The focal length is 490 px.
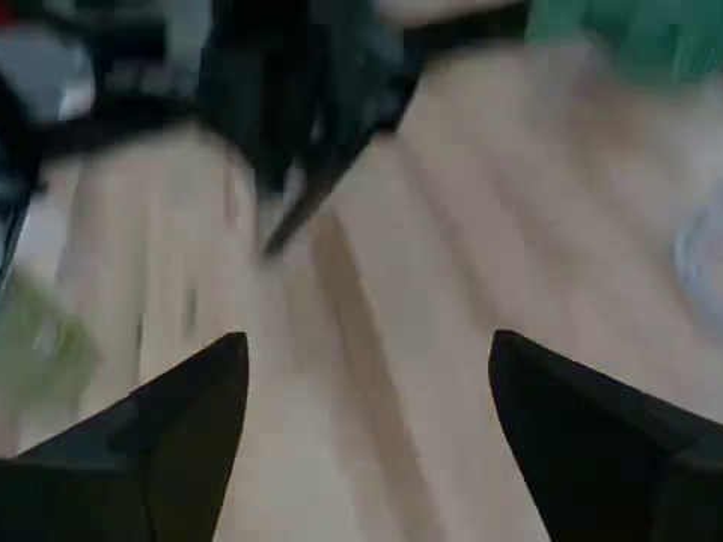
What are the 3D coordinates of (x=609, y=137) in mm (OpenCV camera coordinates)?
(225, -122, 458)

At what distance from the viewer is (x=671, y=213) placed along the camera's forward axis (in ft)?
1.287

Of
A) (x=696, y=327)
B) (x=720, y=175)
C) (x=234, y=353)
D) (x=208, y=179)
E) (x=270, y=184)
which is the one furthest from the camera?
(x=208, y=179)

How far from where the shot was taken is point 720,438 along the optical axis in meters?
0.066

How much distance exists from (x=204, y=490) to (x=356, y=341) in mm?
283

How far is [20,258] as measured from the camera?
46.7 centimetres

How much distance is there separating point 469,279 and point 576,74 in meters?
0.299

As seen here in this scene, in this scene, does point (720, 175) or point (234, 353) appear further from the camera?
point (720, 175)

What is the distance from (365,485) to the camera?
290mm

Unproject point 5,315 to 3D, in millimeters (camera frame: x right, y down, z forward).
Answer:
(-224, 28, 287)

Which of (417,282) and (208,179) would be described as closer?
(417,282)

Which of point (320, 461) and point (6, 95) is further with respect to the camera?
point (6, 95)

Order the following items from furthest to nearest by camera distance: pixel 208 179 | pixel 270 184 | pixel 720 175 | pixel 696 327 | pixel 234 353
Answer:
pixel 208 179, pixel 720 175, pixel 696 327, pixel 270 184, pixel 234 353

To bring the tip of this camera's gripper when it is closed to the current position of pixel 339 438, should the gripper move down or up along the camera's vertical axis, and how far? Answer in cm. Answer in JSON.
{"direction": "down", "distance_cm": 8.9}

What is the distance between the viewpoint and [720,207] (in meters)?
0.390

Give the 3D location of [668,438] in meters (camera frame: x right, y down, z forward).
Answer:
(0.039, 0.022, 0.065)

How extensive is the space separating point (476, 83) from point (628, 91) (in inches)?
5.85

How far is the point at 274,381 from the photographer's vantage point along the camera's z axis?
342mm

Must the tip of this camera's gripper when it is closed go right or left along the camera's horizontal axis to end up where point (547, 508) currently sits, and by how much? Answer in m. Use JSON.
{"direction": "right", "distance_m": 0.029}

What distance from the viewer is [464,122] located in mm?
504

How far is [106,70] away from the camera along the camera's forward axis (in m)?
0.262

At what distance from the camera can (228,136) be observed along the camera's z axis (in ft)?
0.912

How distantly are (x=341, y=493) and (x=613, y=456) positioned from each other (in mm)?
248

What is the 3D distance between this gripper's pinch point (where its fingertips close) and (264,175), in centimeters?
16.9

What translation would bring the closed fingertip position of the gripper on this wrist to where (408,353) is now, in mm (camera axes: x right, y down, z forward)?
(30, 39, 234)

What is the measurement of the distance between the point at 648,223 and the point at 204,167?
420mm

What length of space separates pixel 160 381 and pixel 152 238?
42.3 cm
